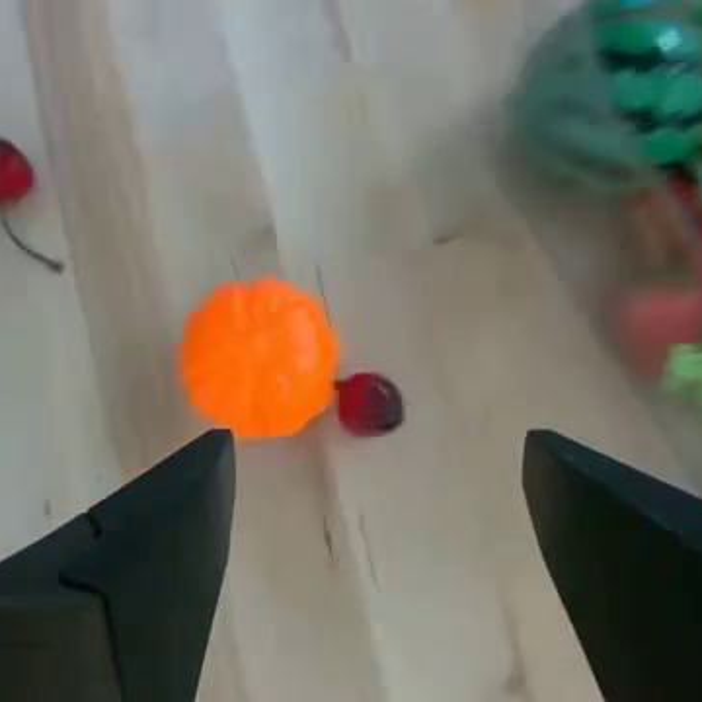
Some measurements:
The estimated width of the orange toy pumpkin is 1.9 inches.
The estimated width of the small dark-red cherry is 0.9 inches.
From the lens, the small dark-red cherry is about 8.1 inches away.
